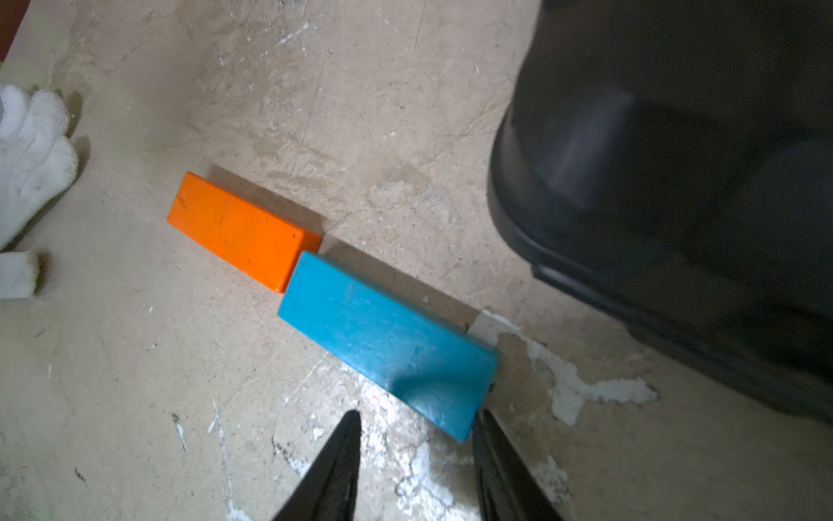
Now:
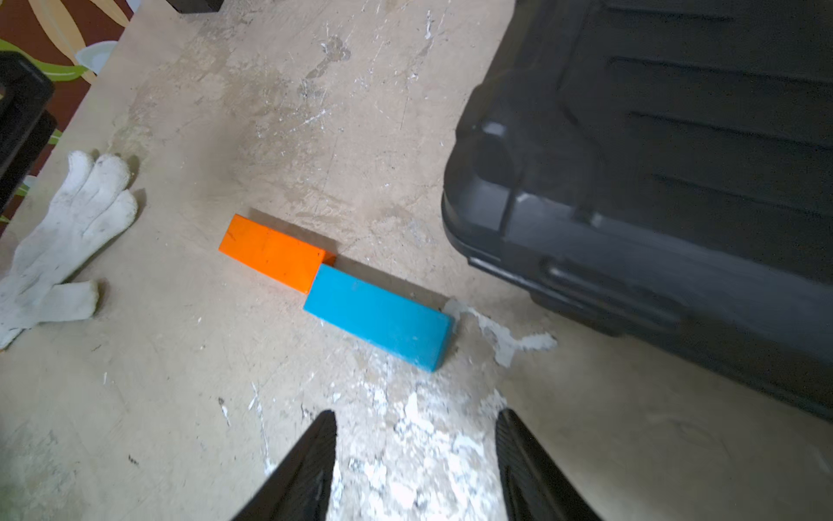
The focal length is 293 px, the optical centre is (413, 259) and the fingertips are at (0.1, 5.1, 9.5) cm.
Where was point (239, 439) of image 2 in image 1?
[197, 469]
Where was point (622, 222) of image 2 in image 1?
out of view
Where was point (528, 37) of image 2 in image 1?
out of view
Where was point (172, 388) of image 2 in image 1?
[121, 393]
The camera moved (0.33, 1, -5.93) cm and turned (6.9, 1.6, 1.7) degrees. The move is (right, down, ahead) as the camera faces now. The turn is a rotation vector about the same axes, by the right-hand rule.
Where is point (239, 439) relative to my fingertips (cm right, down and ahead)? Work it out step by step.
Same point in image 1: (197, 469)
Lens distortion: small
With the camera's turn undone = (197, 469) rotated by (-6.9, -1.6, -1.7) degrees = (168, 541)
Parallax in y = 541 - 439 = 102 px
Pixels from centre = 541 - 259 = 282 px
Depth = (focal length · move down - pixels from centre · move ahead) / parallax = (293 · 1 - 282 · (-5.93)) / 102 = (293 - (-1672.26)) / 102 = 1965.26 / 102 = 19.3 cm
Right of the camera ≈ -11.5 cm
Down from the camera ≈ 11.1 cm
Offset = (right, down, depth) - fingertips = (-11.5, 11.1, 19.3) - (0.1, 5.1, 9.5) = (-11.6, 6.0, 9.8) cm
Would closing now pinch that exact spot? no
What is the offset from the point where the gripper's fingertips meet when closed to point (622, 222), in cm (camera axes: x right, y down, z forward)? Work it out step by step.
Same point in image 1: out of view, so can't triangulate
Depth ≈ 8.3 cm
Right of the camera = (x - centre x) · depth / focal length = (622 - 413) · 8.3 / 293 = 5.9 cm
Down from the camera = (y - centre y) · depth / focal length = (222 - 259) · 8.3 / 293 = -1.0 cm
Offset = (right, down, depth) - fingertips = (5.9, -1.0, 8.3) - (0.1, 5.1, 9.5) = (5.8, -6.1, -1.2) cm
Would closing now pinch that exact spot? no
